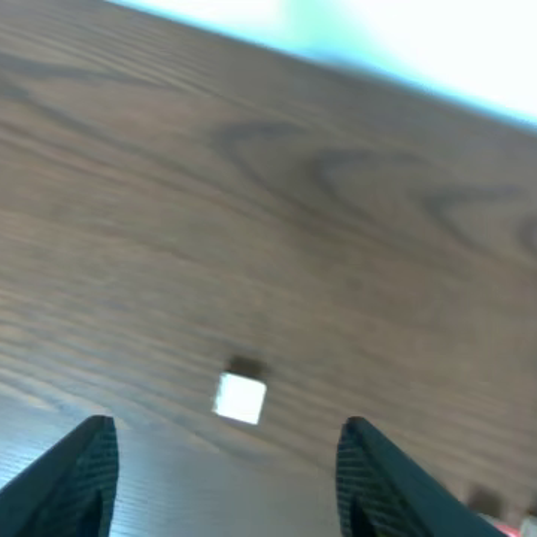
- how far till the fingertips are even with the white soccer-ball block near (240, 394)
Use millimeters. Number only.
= 212
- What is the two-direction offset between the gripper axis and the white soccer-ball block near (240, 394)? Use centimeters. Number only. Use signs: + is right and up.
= +1.4, -17.0
